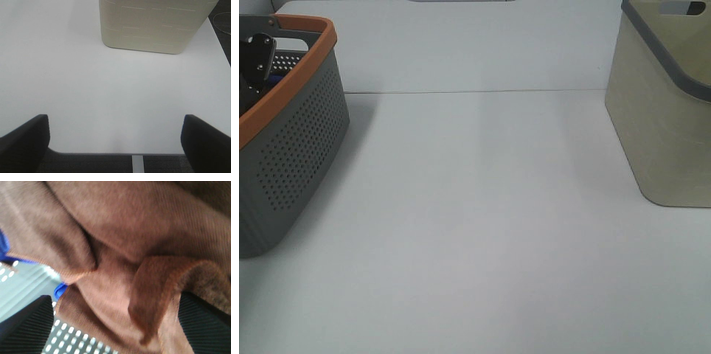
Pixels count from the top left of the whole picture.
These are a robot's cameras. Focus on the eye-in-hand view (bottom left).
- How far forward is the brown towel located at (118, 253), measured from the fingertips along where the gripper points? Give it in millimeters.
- 30 millimeters or so.
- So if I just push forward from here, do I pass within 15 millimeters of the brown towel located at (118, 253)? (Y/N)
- N
